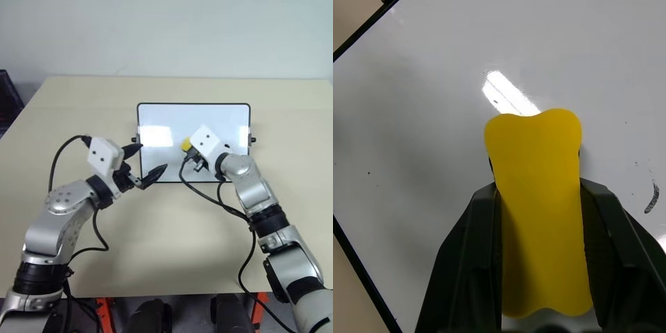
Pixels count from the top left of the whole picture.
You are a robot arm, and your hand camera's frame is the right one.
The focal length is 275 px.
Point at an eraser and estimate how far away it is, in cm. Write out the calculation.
Location: (538, 208)
Edges: (531, 116), (544, 308)
Span in pixels = √((544 - 531)² + (308 - 116)²) = 192 px
Actual span ≈ 6.4 cm
Distance from the camera = focal length × actual span / span in pixels = 275 × 6.4 / 192 = 9.2 cm
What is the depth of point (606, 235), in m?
0.07
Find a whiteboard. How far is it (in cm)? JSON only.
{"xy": [430, 104], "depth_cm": 13.5}
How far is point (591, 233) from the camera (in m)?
0.08
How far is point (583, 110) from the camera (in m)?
0.12
